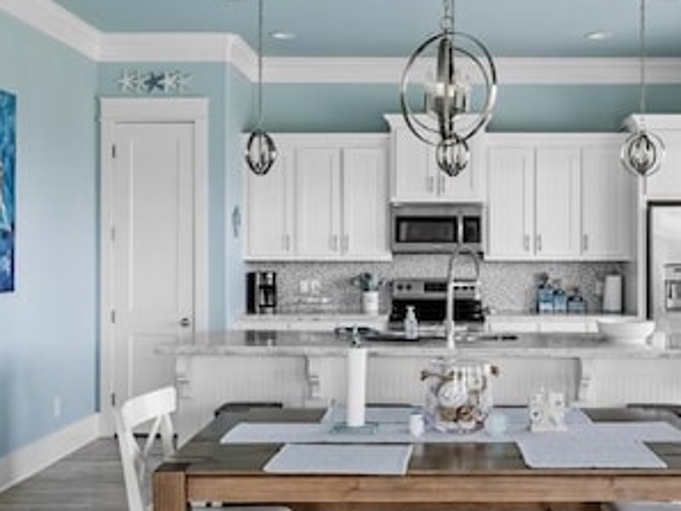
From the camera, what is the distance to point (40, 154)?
5.66m

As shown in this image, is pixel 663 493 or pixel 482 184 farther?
pixel 482 184

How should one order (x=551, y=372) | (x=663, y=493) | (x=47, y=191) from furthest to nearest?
(x=47, y=191) → (x=551, y=372) → (x=663, y=493)

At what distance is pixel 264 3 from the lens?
18.0 feet

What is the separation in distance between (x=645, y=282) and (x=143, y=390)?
3.59 m

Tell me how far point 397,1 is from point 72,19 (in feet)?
6.93

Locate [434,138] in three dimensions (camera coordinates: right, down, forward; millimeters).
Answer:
(697, -862, 6700)

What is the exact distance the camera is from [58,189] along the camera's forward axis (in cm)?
592

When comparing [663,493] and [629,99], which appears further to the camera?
[629,99]

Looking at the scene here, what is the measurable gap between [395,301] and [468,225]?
2.71 feet

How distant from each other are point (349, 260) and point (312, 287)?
1.45 ft

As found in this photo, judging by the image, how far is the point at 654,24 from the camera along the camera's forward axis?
18.8 ft

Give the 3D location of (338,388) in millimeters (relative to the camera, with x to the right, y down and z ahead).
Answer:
(-5, 650, 4513)

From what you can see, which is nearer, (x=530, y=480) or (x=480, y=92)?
(x=530, y=480)

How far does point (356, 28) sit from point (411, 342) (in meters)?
2.48

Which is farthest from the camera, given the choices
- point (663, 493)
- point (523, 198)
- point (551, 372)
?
point (523, 198)

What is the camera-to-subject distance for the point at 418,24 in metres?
5.87

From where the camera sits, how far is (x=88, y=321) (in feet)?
20.9

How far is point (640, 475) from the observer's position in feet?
7.89

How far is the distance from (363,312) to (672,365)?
309 centimetres

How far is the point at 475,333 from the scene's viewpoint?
4878mm

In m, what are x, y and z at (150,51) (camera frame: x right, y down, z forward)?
(-1.30, -1.41, 6.47)

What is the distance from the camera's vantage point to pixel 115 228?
6.49m
